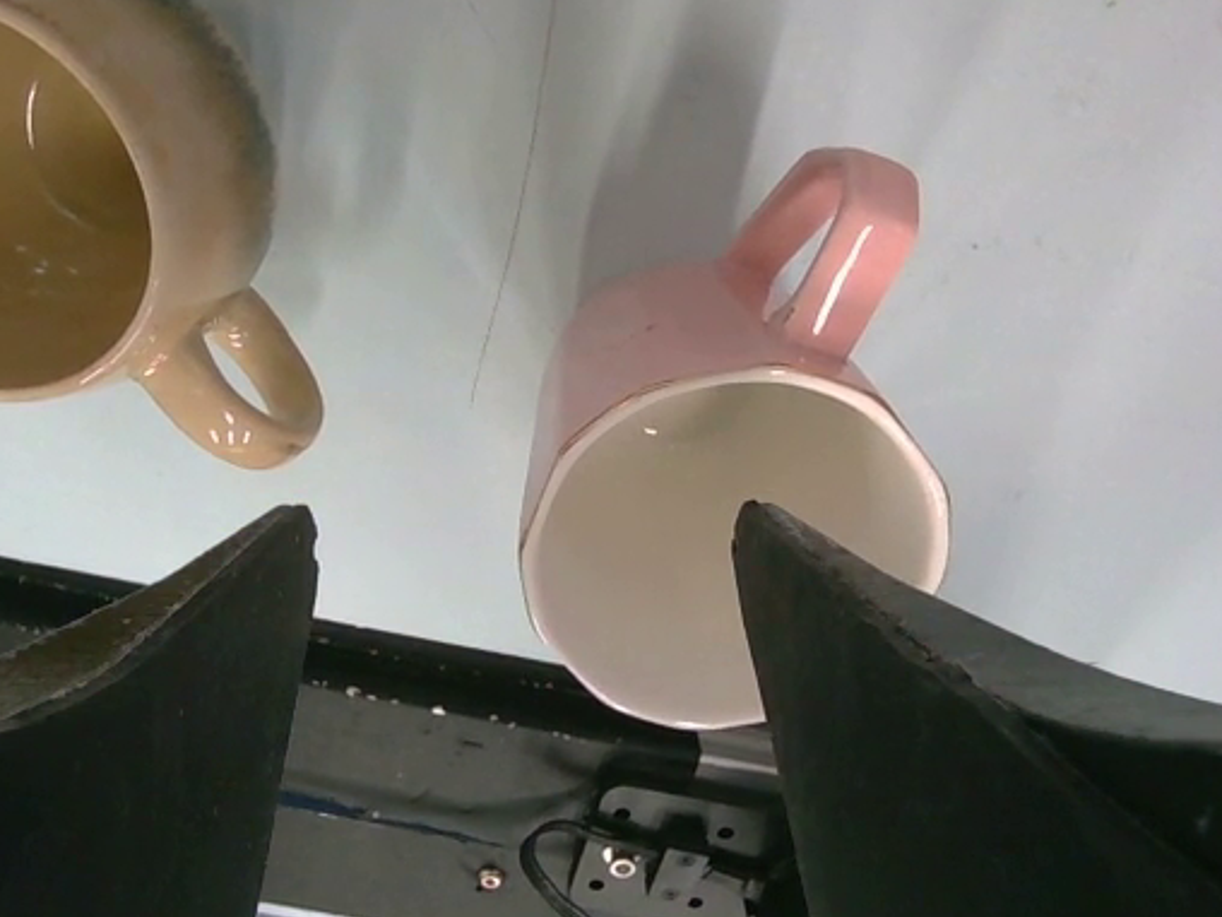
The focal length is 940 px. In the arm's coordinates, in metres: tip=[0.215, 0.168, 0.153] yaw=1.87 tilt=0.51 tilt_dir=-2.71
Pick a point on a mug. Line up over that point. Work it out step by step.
Mug: at (15, 160)
Where the gripper would land: (540, 424)
Offset right in the image ≈ -0.144 m
Offset up in the image ≈ 0.043 m
Image right, in the arm's axes = (cos(yaw), sin(yaw)) = (cos(1.87), sin(1.87)) = (-0.295, 0.956)
Image up, in the arm's axes = (-sin(yaw), cos(yaw)) = (-0.956, -0.295)
Move = offset right × image right + offset up × image up = -0.144 × (-0.295, 0.956) + 0.043 × (-0.956, -0.295) = (0.001, -0.150) m
New position = tip + move = (0.215, 0.168) + (0.001, -0.150) = (0.216, 0.018) m
Distance to move = √(0.001² + (-0.150)²) = 0.150 m
Lined up already (within 0.02 m)? 0.150 ≥ 0.02, so no
